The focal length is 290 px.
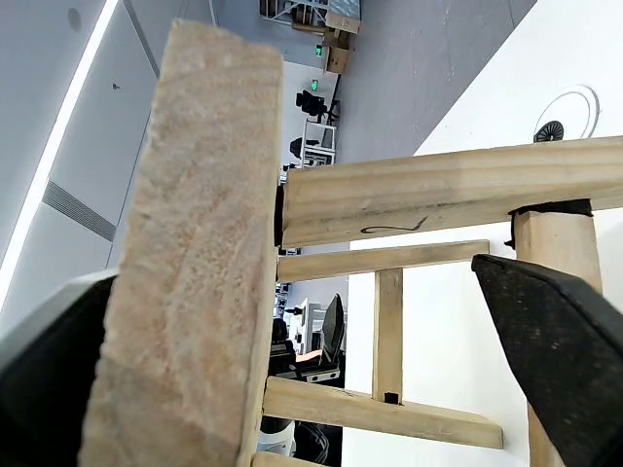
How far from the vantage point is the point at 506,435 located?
245mm

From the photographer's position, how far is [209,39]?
0.07 metres

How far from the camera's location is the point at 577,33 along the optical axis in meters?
0.22

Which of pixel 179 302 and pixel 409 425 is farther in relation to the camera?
pixel 409 425

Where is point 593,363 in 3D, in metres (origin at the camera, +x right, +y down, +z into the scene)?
(0.053, 0.022, 0.057)

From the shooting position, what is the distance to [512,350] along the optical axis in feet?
0.27

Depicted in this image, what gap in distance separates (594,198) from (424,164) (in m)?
0.06

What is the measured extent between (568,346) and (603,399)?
11 mm

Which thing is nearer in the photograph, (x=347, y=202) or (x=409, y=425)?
(x=347, y=202)

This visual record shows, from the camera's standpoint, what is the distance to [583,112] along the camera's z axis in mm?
211

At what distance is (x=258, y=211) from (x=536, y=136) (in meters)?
0.28

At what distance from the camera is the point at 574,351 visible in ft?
0.20

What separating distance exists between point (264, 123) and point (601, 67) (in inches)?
10.53

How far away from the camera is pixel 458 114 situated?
1.203 feet

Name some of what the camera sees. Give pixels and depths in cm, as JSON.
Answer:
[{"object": "board", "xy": [196, 244], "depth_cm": 6.3}]

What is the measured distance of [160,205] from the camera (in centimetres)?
6.4

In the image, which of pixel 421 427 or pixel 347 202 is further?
pixel 421 427

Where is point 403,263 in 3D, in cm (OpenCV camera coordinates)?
(7.2, 1.3, 25.8)
